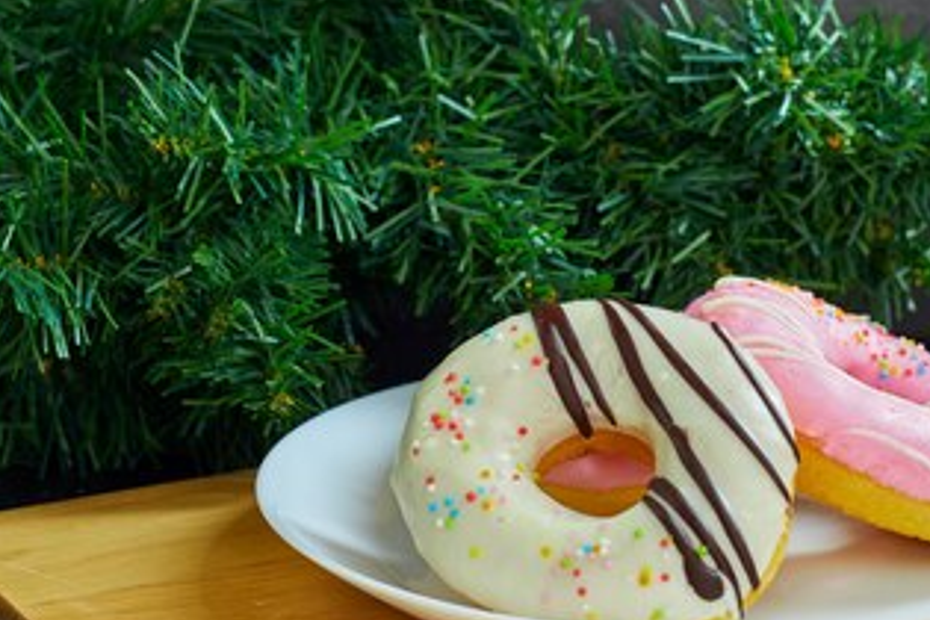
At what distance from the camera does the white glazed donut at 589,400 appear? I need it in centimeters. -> 78.4 centimeters
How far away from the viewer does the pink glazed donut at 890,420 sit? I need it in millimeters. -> 791 millimeters
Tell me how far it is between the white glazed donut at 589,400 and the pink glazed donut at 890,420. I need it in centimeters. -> 6.9 centimeters
